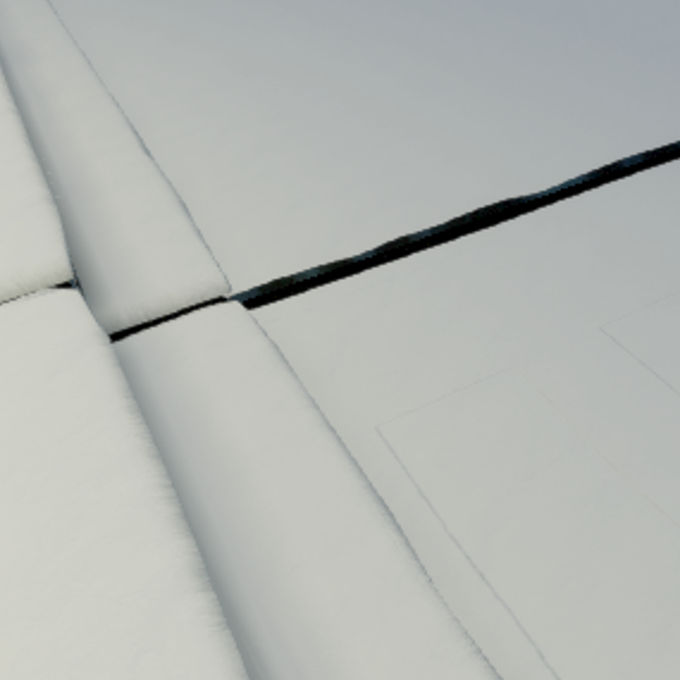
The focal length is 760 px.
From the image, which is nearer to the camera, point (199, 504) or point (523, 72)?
point (199, 504)

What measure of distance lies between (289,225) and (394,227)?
0.34m

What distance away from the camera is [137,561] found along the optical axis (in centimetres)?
131

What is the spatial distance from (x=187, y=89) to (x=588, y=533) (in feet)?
8.16

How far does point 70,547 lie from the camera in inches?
51.9

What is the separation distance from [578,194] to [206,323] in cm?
148

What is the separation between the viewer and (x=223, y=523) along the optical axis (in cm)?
162

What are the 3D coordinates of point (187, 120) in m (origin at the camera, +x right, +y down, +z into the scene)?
(-0.63, -0.92, 3.06)

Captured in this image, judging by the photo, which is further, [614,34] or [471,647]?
[614,34]

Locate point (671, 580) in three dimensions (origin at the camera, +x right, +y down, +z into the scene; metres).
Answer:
(0.64, 0.45, 1.58)

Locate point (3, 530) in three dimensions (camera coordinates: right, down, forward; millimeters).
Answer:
(-568, 310, 1353)

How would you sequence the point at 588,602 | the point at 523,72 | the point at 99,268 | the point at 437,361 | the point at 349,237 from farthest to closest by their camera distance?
1. the point at 523,72
2. the point at 349,237
3. the point at 99,268
4. the point at 437,361
5. the point at 588,602

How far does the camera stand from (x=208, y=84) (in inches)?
130

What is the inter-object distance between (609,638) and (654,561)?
19 centimetres

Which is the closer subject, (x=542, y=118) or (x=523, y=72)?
(x=542, y=118)

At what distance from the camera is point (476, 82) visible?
3.25 m

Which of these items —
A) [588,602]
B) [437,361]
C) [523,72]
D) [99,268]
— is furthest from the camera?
[523,72]

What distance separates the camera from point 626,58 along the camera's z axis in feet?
11.0

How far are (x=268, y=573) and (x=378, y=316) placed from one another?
835 mm

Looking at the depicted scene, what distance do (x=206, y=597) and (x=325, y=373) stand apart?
82 cm

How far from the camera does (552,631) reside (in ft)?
4.99

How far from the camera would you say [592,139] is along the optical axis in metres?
2.83

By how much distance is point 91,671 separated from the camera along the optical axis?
1182 millimetres
